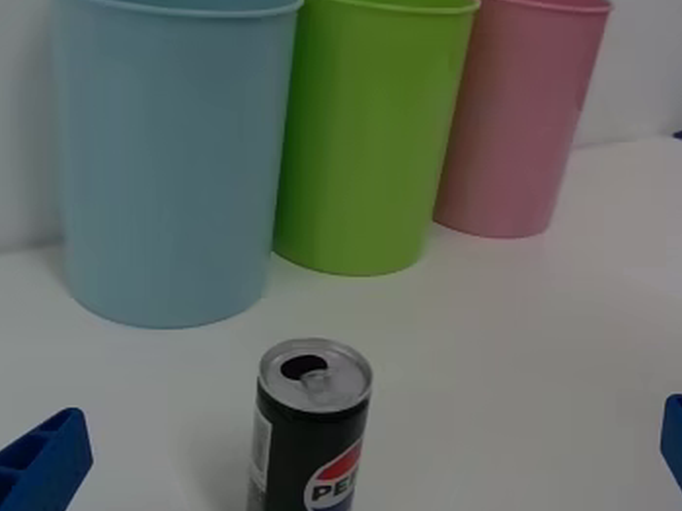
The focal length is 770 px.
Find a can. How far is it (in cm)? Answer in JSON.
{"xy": [308, 424], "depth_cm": 32.9}
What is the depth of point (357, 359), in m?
0.363
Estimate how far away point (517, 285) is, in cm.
65.8
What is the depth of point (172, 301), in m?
0.524
